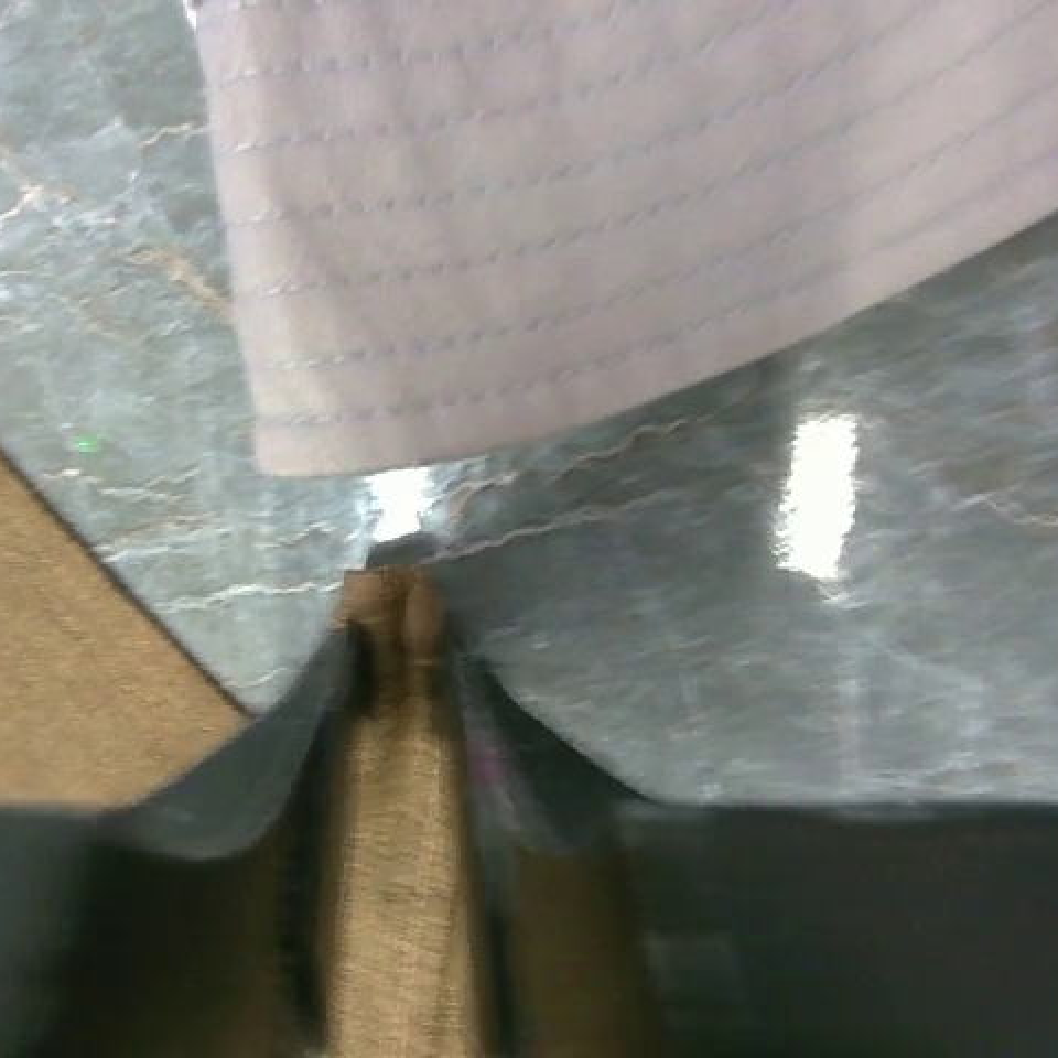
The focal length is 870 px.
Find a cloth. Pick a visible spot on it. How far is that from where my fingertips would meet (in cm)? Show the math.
Where the fingertips would meet: pixel (399, 651), depth ≈ 14.9 cm
Cloth: pixel (514, 219), depth ≈ 9.8 cm
Ahead = object depth - fingertip depth = 9.8 - 14.9 = -5.1 cm
Right of the fingertips ≈ 1.4 cm
Down from the fingertips ≈ -5.6 cm
Straight-line distance = √(ahead² + right² + down²) = √((-5.1)² + 1.4² + (-5.6)²) = 7.7 cm
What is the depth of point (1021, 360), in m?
0.12
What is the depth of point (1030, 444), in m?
0.12
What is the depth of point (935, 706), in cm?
13.1
